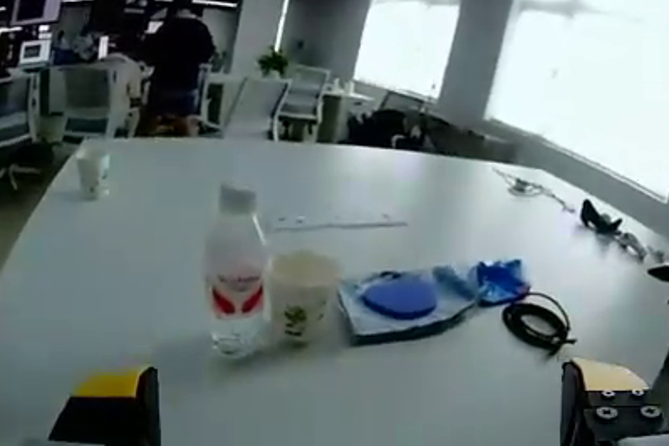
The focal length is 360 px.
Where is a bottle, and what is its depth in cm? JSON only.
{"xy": [235, 254], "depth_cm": 28.0}
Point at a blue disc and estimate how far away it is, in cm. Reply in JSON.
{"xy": [403, 299], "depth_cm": 46.4}
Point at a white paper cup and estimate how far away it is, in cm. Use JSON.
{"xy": [302, 279], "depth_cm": 35.5}
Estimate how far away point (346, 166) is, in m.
1.03
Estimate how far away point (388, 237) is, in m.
0.66
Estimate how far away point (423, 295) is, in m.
0.48
